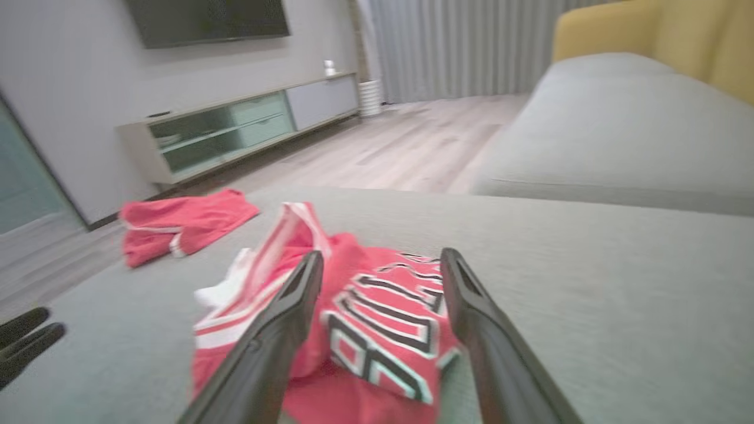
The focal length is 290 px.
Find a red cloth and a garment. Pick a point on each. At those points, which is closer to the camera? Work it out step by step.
Red cloth: pixel (179, 224), depth ≈ 38.9 cm
Garment: pixel (378, 348), depth ≈ 13.8 cm
Depths: 13.8 < 38.9
Answer: garment
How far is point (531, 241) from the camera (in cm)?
26.9
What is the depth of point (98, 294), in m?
0.358
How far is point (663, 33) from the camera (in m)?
1.565
